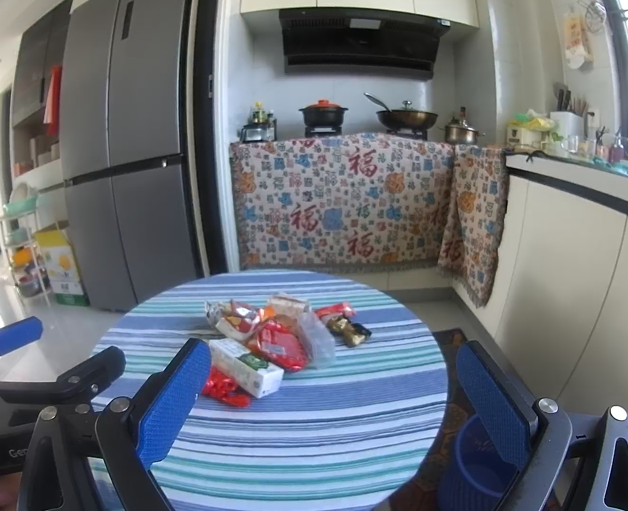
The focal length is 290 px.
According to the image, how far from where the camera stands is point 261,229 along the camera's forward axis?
4.075 feet

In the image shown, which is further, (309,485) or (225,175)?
(225,175)

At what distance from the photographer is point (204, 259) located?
1247mm

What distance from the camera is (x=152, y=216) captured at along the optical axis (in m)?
1.192

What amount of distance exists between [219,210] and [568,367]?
132.6cm

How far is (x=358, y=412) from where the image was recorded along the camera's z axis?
336mm

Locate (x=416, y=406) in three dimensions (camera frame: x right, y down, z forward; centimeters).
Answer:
(13.4, 20.2, 33.6)

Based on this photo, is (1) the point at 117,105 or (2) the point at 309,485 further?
(1) the point at 117,105

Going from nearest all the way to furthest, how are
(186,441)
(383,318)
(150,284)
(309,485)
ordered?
(309,485) → (186,441) → (383,318) → (150,284)

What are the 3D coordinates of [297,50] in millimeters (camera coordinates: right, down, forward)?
(-106, -1119, 1320)

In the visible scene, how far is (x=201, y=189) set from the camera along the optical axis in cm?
112.9

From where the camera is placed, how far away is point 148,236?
122.7cm

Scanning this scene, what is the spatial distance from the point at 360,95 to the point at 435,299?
1.223 m

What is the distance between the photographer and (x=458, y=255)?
1170 mm

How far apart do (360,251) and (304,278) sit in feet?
1.881

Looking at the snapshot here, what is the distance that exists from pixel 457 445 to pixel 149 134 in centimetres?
152.4

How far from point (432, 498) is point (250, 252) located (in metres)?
1.160

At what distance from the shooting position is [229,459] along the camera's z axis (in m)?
0.269

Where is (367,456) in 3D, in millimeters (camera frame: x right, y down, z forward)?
(58, 228, 272)

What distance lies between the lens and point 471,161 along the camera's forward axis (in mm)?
1004

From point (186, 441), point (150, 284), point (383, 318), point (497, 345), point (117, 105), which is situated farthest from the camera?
point (150, 284)

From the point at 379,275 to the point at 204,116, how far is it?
1.030 metres

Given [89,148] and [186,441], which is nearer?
[186,441]
